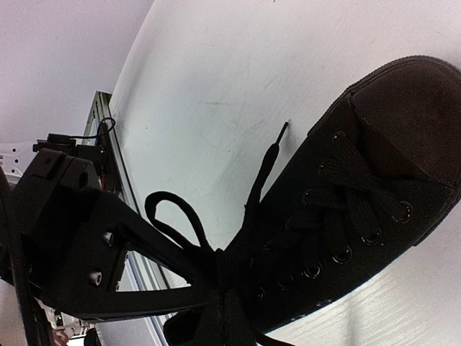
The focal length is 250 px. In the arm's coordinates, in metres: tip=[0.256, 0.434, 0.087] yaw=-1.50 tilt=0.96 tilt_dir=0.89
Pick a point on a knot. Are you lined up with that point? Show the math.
Knot: at (226, 261)
Where the gripper would land if lowered straight down: (277, 279)
Error right in the picture ≈ -0.025 m
Error up in the picture ≈ 0.008 m
Picture right, in the arm's axes = (cos(yaw), sin(yaw)) = (cos(-1.50), sin(-1.50)) = (0.071, -0.997)
Picture up, in the arm's axes = (-sin(yaw), cos(yaw)) = (0.997, 0.071)
Move = error right × picture right + error up × picture up = -0.025 × (0.071, -0.997) + 0.008 × (0.997, 0.071) = (0.006, 0.025) m
Goal = tip + move = (0.256, 0.434) + (0.006, 0.025) = (0.262, 0.459) m
Distance to move = √(0.006² + 0.025²) = 0.026 m
Lined up (within 0.02 m)? 0.026 ≥ 0.02, so no
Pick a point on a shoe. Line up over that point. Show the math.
Shoe: at (389, 122)
Where the gripper would land if lowered straight down: (277, 279)
Error right in the picture ≈ 0.057 m
Error up in the picture ≈ 0.072 m
Picture right, in the arm's axes = (cos(yaw), sin(yaw)) = (cos(-1.50), sin(-1.50)) = (0.071, -0.997)
Picture up, in the arm's axes = (-sin(yaw), cos(yaw)) = (0.997, 0.071)
Move = error right × picture right + error up × picture up = 0.057 × (0.071, -0.997) + 0.072 × (0.997, 0.071) = (0.076, -0.052) m
Goal = tip + move = (0.256, 0.434) + (0.076, -0.052) = (0.332, 0.382) m
Distance to move = √(0.076² + (-0.052)²) = 0.092 m
Lined up already (within 0.02 m)? 0.092 ≥ 0.02, so no
